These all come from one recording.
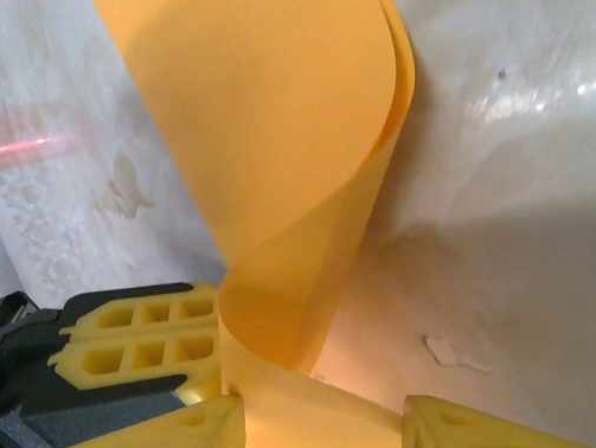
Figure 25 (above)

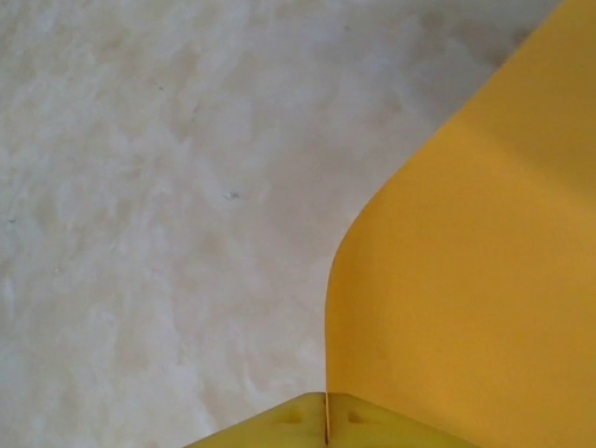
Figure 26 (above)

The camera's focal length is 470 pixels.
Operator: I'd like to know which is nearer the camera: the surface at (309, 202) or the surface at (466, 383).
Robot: the surface at (466, 383)
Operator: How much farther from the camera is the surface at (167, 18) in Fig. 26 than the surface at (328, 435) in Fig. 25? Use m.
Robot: 0.179 meters
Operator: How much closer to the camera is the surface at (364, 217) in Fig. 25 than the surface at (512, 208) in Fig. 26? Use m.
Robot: 0.025 meters
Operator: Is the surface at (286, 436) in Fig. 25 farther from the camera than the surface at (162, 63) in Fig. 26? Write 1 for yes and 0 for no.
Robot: 0
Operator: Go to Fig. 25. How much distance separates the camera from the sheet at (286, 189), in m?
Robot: around 0.122 meters
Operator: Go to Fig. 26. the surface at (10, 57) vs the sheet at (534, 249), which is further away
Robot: the surface at (10, 57)
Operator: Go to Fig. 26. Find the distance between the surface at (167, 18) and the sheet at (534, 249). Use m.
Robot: around 0.242 meters
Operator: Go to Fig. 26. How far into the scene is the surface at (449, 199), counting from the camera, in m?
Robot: around 0.137 meters
